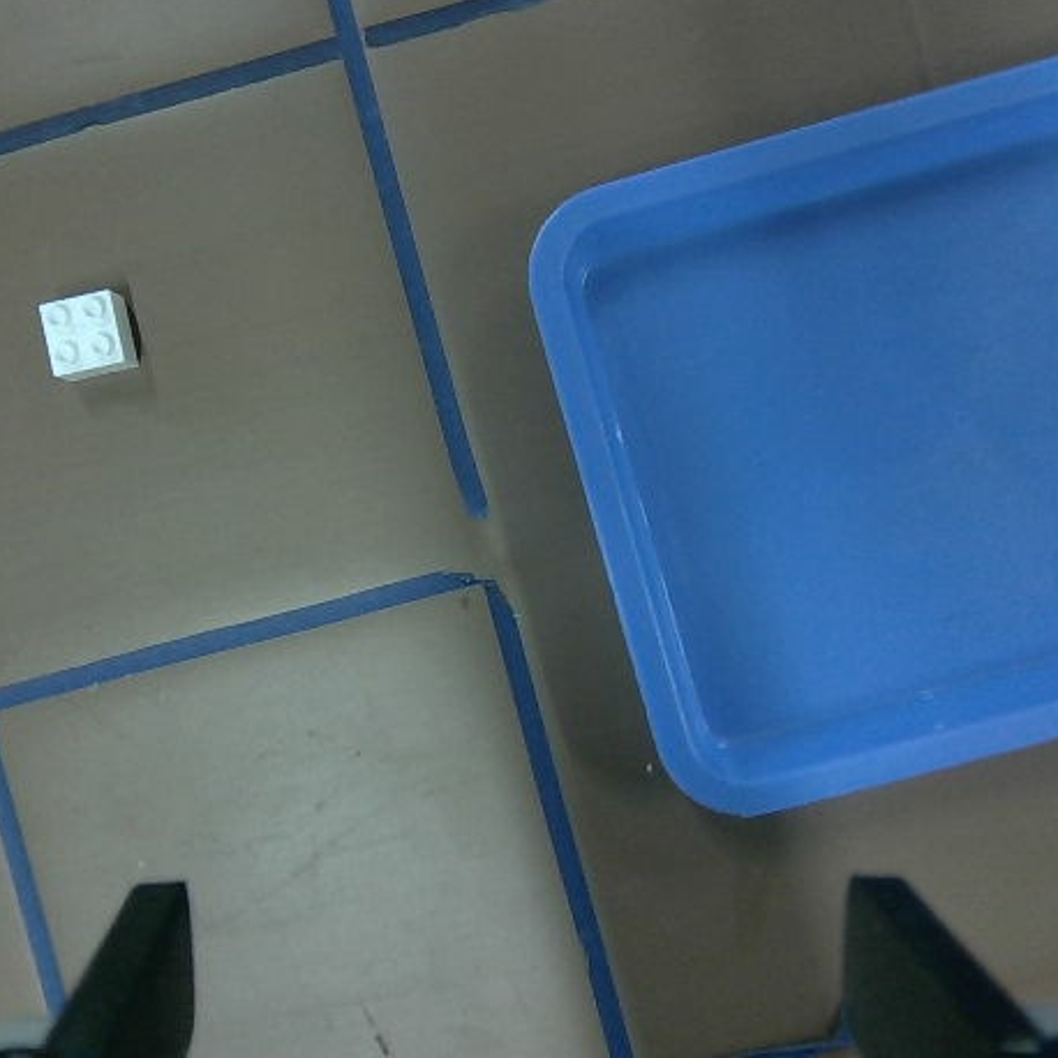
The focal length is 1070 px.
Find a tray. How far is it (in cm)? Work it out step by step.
Position in the image: (862, 347)
Edge pixels: (839, 117), (1013, 750)
Apparent size = sqrt((1013 - 839)^2 + (750 - 117)^2) = 656 px
Actual size ≈ 26.5 cm
Distance = focal length * actual size / apparent size = 1070 * 26.5 / 656 = 43.2 cm
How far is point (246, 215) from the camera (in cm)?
47.7
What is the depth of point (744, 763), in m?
0.455
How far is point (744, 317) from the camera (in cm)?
46.5
